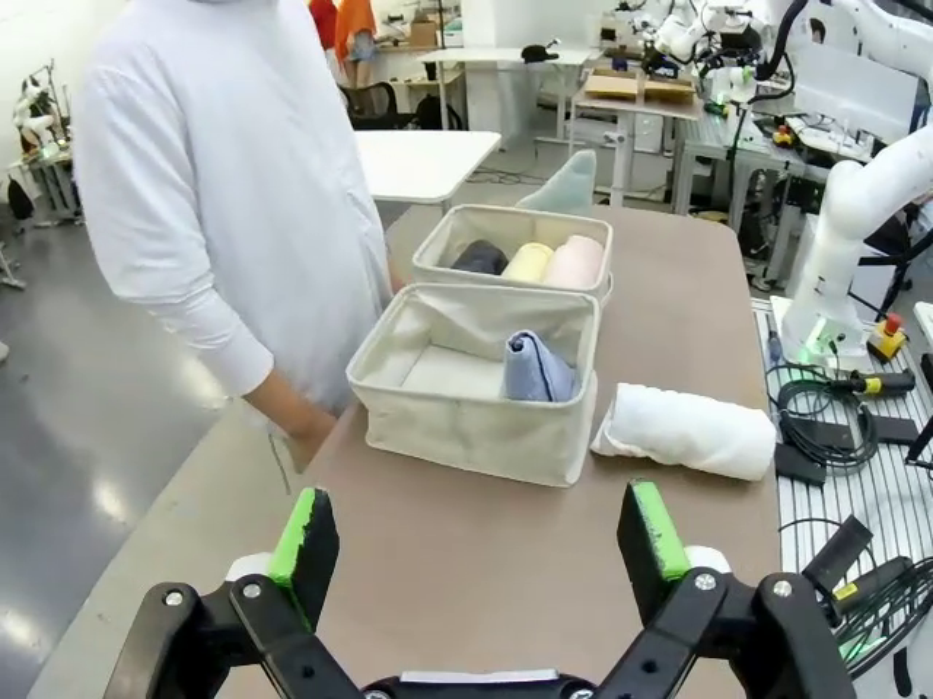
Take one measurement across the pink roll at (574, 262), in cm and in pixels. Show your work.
True size ≈ 8.2 cm
Opposite edges: (551, 258), (601, 268)
Apparent size = √((601 − 551)² + (268 − 258)²) = 51 px
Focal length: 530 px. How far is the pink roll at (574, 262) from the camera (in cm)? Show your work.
Distance from the camera = focal length × true size ÷ apparent size = 530 × 8.2 ÷ 51 = 85.2 cm
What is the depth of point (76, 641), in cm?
117.9
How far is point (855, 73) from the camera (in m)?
1.573
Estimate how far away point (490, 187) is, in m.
3.660
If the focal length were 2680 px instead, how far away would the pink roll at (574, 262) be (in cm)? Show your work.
Distance from the camera = focal length × true size ÷ apparent size = 2680 × 8.2 ÷ 51 = 430.9 cm
